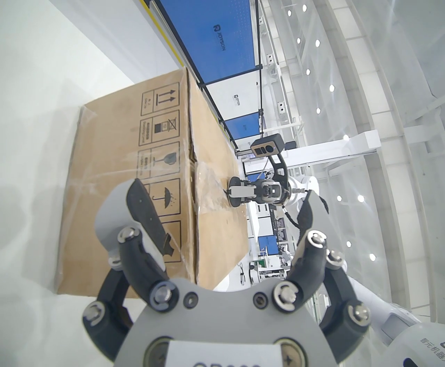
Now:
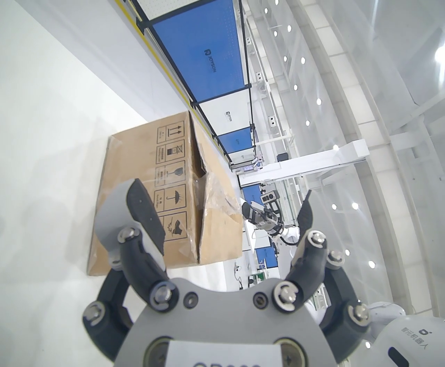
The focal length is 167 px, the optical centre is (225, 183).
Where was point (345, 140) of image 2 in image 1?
[356, 130]
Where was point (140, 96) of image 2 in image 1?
[142, 74]
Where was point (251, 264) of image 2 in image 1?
[253, 251]
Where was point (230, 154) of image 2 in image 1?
[236, 140]
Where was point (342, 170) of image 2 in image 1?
[351, 162]
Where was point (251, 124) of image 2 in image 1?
[260, 109]
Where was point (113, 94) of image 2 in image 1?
[97, 55]
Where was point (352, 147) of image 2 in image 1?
[363, 138]
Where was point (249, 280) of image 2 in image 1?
[250, 266]
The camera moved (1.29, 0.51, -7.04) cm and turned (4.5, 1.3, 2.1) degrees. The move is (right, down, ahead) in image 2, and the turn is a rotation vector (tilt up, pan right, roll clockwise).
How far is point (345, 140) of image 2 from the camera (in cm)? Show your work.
In image 1: (356, 130)
Lens distortion: too large to triangulate
Depth by eye ≈ 475.3 cm
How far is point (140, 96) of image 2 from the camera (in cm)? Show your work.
In image 1: (142, 74)
Lens distortion: too large to triangulate
Depth by eye ≈ 152.0 cm
